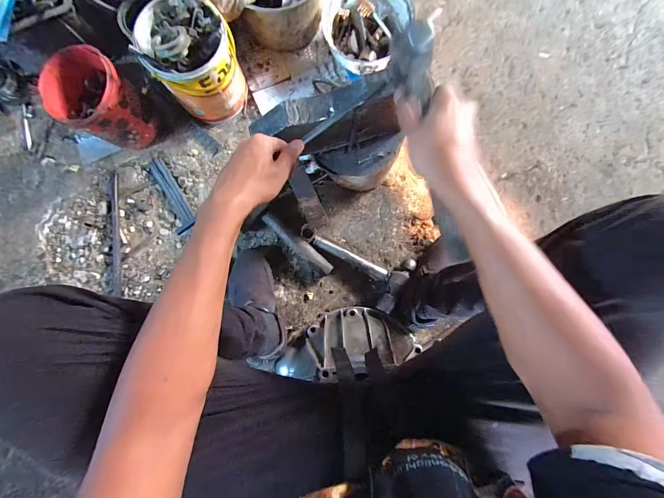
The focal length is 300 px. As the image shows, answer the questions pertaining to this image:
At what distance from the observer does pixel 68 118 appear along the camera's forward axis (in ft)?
2.093

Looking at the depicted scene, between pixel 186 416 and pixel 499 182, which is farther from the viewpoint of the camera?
pixel 499 182

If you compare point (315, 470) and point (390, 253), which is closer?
point (315, 470)

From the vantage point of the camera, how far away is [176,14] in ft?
1.902

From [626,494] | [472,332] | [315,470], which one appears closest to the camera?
[626,494]

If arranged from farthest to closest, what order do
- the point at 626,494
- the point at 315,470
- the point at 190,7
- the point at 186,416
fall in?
the point at 190,7 > the point at 315,470 > the point at 186,416 > the point at 626,494

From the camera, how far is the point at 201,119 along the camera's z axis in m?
0.754

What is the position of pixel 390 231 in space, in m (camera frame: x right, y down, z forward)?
(0.145, -0.044, 0.747)

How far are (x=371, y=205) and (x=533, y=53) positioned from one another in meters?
0.611

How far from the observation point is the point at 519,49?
818mm

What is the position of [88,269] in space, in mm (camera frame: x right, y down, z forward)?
(-590, 51, 732)

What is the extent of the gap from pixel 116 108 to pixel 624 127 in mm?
1209

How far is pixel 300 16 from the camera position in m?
0.691

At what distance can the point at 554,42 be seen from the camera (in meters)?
0.816

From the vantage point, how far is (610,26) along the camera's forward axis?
0.819m

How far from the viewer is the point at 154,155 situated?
766 millimetres

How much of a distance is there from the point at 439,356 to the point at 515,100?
74.8cm

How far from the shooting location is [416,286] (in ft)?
2.176

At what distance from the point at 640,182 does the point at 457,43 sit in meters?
0.591

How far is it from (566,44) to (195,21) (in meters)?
0.934

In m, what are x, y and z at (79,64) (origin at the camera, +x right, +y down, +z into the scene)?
(-0.532, -0.389, 0.639)

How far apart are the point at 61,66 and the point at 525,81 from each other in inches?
42.96

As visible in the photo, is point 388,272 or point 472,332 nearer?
point 472,332
